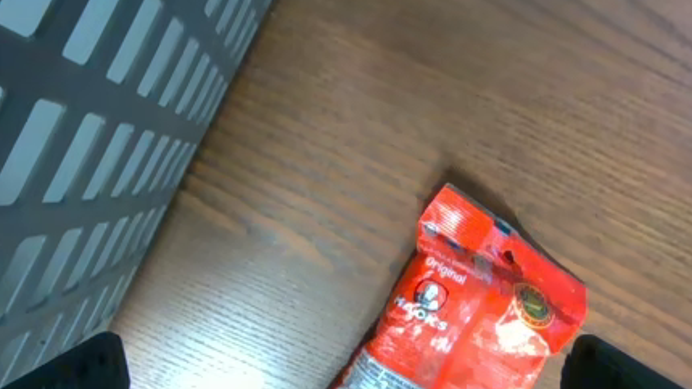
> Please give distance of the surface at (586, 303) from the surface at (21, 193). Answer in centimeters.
30.0 centimeters
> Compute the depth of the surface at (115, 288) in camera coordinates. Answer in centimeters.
25.4 centimeters
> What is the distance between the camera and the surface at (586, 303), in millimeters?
314 millimeters
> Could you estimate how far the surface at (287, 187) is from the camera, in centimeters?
32.6 centimeters
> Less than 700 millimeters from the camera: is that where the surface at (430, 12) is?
yes
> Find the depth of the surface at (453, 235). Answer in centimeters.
30.0 centimeters
